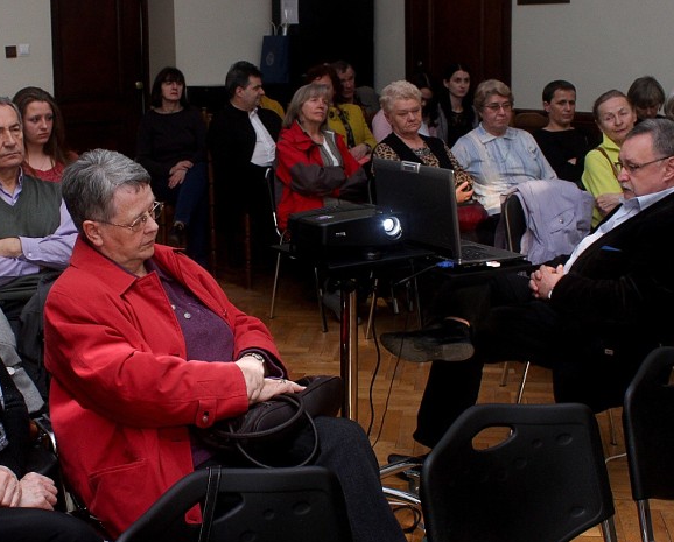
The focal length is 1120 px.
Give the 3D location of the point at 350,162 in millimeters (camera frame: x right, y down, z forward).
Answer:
(73, -586, 6048)

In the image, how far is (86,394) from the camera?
2474 mm

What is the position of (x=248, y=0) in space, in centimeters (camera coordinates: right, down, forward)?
(-74, -227, 940)

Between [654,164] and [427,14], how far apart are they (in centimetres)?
604

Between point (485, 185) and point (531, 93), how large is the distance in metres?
2.98

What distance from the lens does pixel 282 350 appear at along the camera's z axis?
208 inches

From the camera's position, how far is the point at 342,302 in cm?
348

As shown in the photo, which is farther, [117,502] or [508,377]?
[508,377]

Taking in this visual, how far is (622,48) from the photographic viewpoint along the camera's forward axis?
7610 millimetres

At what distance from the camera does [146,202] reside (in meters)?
2.70

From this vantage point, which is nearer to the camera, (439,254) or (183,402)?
(183,402)

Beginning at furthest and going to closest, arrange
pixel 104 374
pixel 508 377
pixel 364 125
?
pixel 364 125
pixel 508 377
pixel 104 374

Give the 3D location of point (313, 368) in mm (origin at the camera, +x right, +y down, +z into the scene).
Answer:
(-106, 434, 4954)

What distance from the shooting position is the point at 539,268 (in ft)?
12.2

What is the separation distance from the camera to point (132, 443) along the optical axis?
2.50 m

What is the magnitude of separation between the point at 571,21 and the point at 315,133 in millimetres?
2924

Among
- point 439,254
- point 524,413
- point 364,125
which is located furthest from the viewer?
point 364,125

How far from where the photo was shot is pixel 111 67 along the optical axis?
9166 mm

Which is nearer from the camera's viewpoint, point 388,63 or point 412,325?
point 412,325

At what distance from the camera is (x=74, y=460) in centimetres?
249

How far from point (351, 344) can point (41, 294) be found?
95 centimetres

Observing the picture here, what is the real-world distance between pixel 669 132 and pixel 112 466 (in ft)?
6.62

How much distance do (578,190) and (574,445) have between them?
9.47 feet
